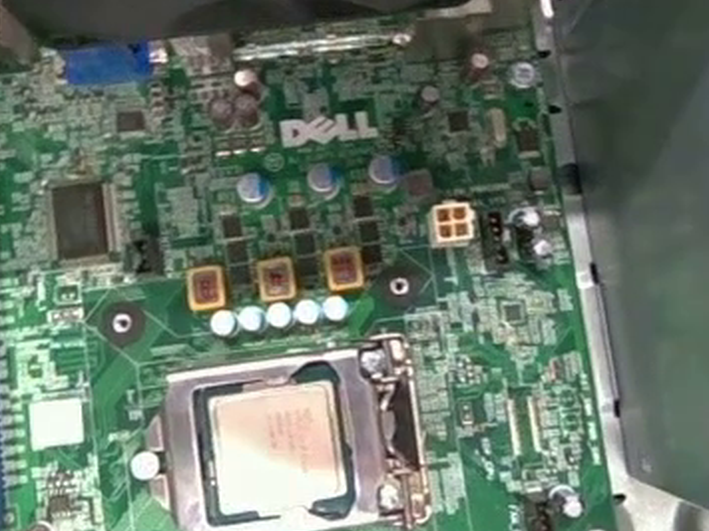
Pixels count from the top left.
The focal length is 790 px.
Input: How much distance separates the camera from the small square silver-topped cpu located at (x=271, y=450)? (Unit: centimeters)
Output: Approx. 20.5 centimeters.
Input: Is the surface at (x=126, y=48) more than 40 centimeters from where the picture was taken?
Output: Nope.
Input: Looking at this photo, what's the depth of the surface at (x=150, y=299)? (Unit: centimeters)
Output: Approx. 21.5 centimeters.
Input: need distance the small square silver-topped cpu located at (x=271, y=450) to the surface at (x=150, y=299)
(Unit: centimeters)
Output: Approx. 5.2 centimeters.
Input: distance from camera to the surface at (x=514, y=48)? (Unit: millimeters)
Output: Approx. 227 millimeters.
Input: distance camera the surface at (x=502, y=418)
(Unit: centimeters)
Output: Approx. 21.4 centimeters.
